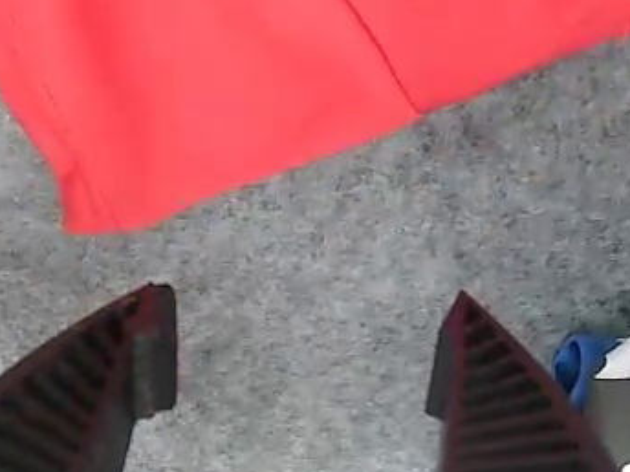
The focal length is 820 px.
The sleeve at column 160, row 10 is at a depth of 8 inches.
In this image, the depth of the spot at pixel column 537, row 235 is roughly 9 inches.
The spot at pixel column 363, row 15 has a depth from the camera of 8 inches.
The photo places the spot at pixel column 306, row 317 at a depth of 10 inches.
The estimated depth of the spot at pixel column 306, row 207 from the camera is 9 inches.
